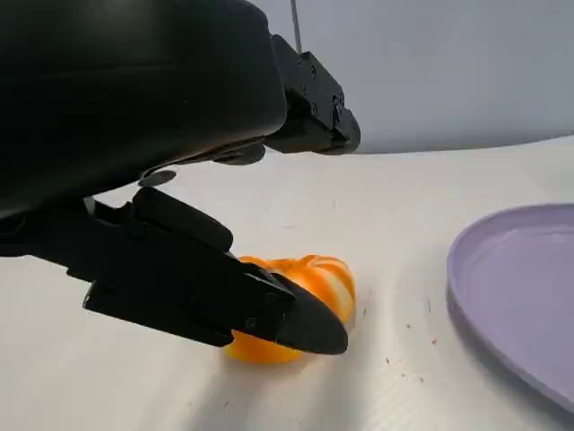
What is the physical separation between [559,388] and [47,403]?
30.3cm

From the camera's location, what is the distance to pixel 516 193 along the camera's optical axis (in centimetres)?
36.0

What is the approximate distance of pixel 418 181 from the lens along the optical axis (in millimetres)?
412

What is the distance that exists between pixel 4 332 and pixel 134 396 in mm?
163

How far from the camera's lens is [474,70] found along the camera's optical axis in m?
0.437

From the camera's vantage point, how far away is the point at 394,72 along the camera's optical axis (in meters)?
0.456

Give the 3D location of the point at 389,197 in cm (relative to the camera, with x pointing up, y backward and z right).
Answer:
(2.2, -39.5, 10.9)

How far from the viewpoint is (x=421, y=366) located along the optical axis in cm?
21.7

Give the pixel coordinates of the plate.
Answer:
[520,297]

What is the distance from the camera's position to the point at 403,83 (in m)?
0.461

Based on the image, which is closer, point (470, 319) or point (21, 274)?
point (470, 319)

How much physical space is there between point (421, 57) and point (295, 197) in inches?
9.32

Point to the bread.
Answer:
(309, 283)

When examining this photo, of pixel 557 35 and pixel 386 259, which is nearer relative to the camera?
pixel 386 259

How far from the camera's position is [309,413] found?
0.203 m

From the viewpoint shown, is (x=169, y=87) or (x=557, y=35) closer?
(x=169, y=87)

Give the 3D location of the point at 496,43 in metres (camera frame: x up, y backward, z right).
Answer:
(0.208, -0.417, 0.244)

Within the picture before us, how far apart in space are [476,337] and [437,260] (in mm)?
82

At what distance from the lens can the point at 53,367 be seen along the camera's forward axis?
0.852ft
